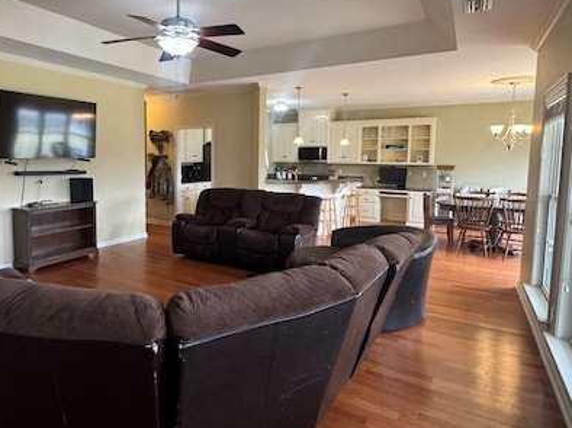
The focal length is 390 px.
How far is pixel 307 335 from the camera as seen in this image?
1678mm

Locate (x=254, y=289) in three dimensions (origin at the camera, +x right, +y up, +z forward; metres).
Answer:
(-0.14, -0.29, 1.56)

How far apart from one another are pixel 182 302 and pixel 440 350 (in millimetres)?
2473

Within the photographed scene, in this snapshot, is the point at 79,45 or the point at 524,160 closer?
the point at 79,45

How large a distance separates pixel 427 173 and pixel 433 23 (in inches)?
198

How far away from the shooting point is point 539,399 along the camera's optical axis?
269 cm

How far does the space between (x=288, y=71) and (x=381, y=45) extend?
125 cm

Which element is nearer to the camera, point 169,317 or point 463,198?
point 169,317

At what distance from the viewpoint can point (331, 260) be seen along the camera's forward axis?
200 centimetres

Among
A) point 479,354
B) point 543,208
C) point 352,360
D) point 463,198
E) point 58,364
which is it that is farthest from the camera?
point 463,198

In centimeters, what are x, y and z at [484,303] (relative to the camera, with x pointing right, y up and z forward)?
(186, -85, 425)

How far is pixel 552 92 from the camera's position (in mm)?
3531

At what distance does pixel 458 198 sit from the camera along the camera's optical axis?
641cm

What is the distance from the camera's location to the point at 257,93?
250 inches

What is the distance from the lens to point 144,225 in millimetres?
6480

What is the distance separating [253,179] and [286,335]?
521 cm

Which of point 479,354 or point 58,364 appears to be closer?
point 58,364

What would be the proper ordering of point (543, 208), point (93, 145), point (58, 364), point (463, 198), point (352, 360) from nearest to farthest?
point (58, 364) → point (352, 360) → point (543, 208) → point (93, 145) → point (463, 198)

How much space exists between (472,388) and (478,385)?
7 centimetres

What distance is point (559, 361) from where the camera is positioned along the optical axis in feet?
9.18

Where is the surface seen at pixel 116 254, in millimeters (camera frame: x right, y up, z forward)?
(-2455, -584, 5367)

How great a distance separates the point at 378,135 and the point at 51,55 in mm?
6958

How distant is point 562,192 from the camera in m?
3.19
